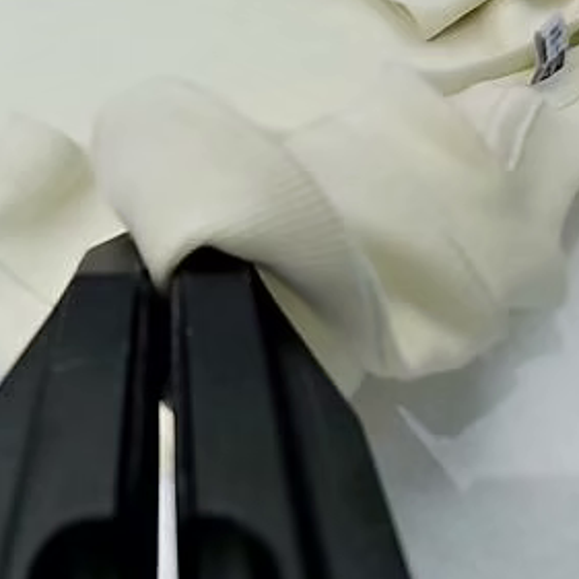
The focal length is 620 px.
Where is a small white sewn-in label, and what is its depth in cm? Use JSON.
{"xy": [553, 38], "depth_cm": 18.2}
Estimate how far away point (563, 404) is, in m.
0.14
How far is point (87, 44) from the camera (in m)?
0.27
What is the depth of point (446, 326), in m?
0.12
